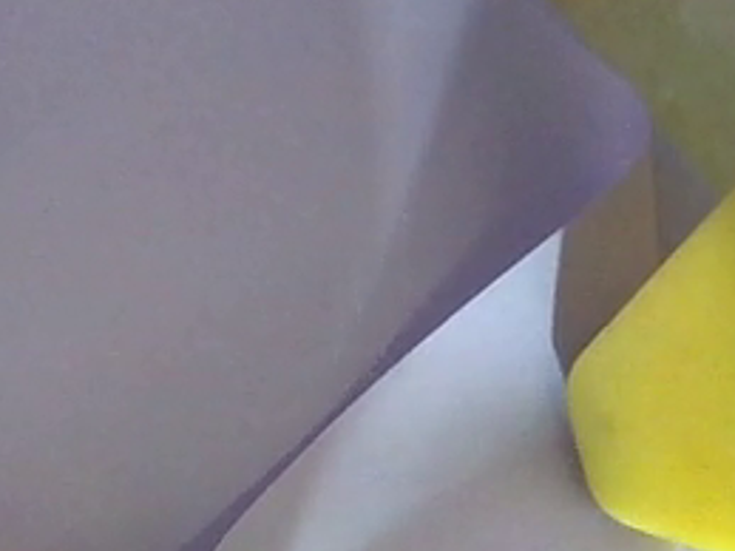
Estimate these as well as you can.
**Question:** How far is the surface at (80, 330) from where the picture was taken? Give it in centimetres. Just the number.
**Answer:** 10

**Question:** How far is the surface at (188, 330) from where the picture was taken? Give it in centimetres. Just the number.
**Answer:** 11

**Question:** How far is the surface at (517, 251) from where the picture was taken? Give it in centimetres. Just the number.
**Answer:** 12

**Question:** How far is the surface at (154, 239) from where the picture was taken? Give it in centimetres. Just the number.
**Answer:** 11

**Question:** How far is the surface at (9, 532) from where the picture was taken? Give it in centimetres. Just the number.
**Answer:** 9

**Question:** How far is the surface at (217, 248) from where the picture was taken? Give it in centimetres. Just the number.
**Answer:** 11

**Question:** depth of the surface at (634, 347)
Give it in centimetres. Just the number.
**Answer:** 10

